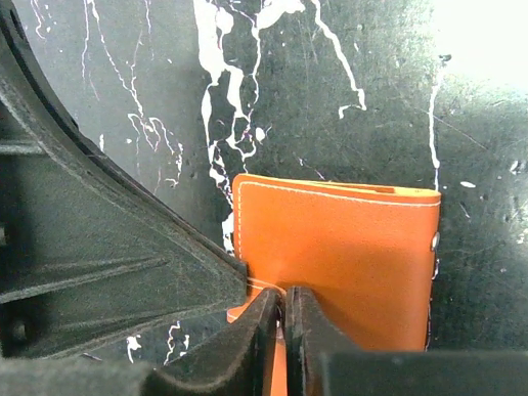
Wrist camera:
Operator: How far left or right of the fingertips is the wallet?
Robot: right: 0.025 m
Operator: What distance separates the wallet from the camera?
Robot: 0.135 m
